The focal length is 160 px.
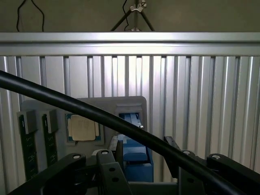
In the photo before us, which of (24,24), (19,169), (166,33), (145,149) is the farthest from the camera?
(24,24)

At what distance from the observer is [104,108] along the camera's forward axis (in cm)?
25.7

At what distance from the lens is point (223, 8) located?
1.076 meters

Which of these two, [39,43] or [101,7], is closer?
[39,43]

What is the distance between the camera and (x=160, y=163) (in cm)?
27.7

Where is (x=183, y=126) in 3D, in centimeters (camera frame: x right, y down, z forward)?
(9.0, 4.6, 27.1)

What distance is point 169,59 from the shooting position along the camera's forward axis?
260mm

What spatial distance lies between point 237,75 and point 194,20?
0.995m

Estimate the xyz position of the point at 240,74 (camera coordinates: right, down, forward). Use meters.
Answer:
(0.183, -0.040, 0.262)

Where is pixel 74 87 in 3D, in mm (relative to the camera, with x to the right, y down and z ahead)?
(-91, -19, 264)

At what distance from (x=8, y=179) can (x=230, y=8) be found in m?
1.422

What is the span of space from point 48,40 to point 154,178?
0.292 meters

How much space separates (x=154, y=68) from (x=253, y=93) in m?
0.173

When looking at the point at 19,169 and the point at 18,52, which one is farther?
the point at 19,169

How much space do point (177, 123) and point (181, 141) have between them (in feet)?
0.109

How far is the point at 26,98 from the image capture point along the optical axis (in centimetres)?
26.7

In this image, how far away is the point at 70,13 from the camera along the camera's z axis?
3.478 ft

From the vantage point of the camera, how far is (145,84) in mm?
264

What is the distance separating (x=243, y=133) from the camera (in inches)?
10.70

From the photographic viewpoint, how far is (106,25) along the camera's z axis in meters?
1.067

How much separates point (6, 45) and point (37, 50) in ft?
0.172

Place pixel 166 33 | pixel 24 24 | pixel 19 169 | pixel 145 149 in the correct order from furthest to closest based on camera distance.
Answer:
pixel 24 24, pixel 19 169, pixel 166 33, pixel 145 149

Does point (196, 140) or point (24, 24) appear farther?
point (24, 24)
